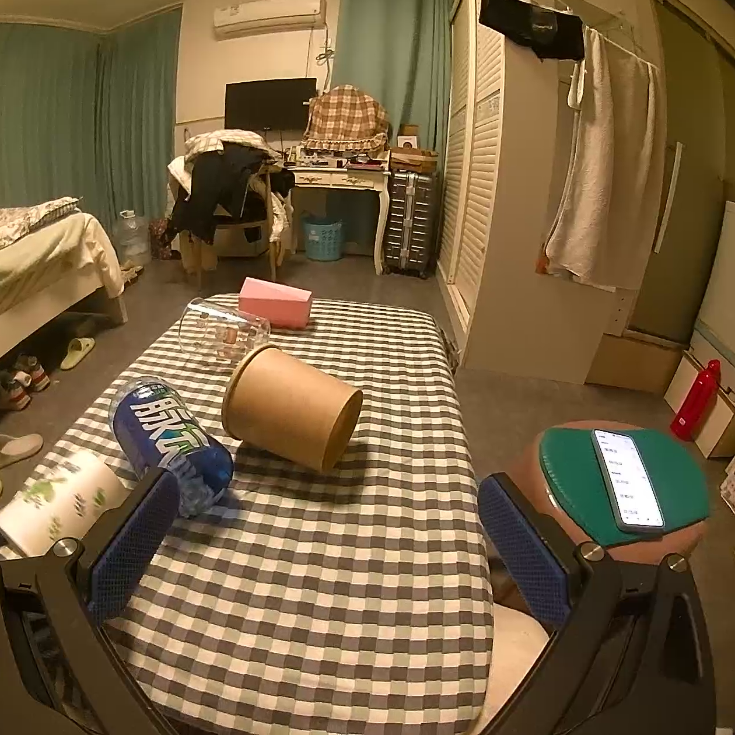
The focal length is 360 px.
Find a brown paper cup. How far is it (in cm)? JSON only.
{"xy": [296, 412], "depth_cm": 25.3}
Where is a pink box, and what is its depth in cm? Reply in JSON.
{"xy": [286, 307], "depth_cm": 48.4}
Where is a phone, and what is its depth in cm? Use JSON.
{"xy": [629, 488], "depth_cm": 28.8}
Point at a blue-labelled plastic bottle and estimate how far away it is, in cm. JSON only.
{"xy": [153, 425], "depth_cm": 22.9}
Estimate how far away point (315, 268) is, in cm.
241.1
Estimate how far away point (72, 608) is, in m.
0.042
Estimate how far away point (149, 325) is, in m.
1.607
